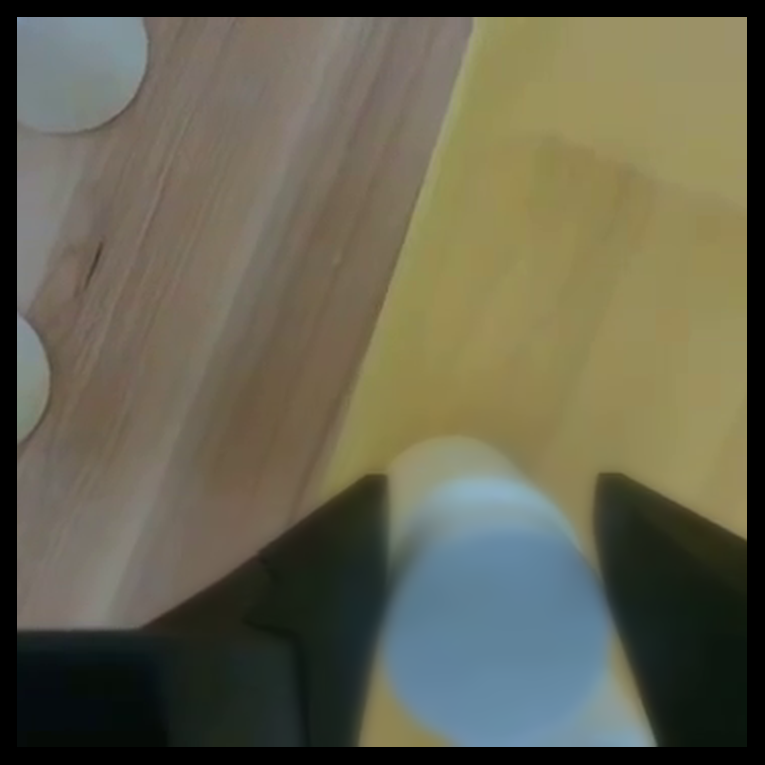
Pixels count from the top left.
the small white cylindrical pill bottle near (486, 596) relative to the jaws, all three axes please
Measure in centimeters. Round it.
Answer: left by 0 cm; down by 0 cm; back by 2 cm
